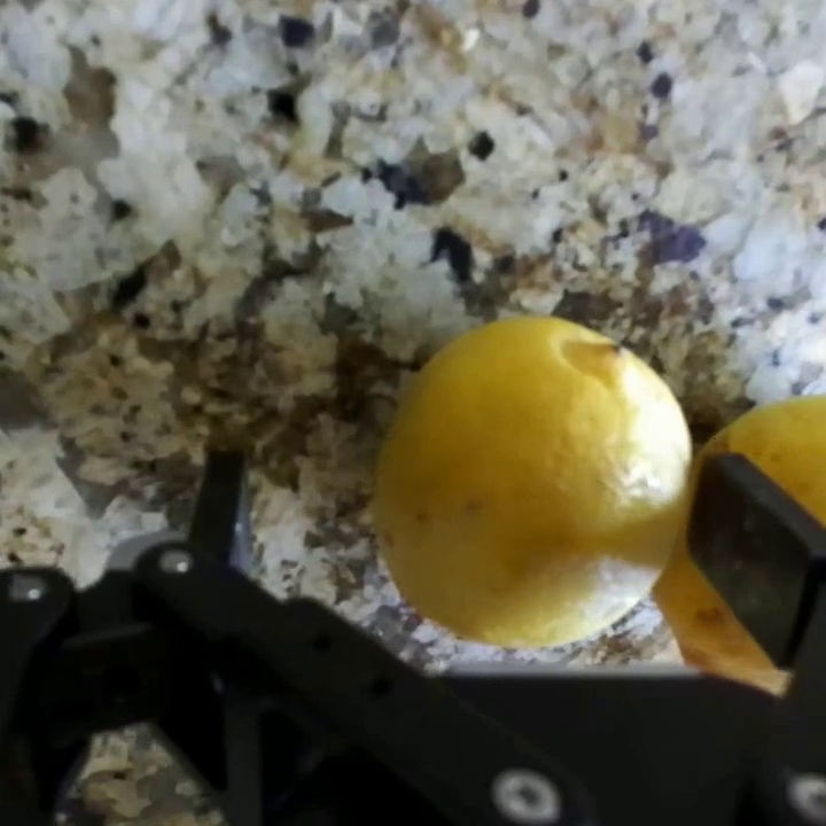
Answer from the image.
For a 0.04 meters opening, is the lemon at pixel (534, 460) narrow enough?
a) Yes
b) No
b
